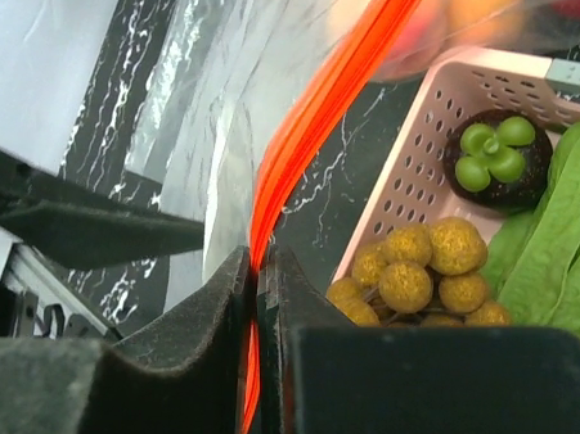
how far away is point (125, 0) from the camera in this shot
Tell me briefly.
Depth: 0.694 m.
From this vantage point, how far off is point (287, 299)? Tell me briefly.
It's 0.098 m away.
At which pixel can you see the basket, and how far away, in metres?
(408, 162), 0.314 m
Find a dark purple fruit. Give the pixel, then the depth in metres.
(498, 156), 0.282 m
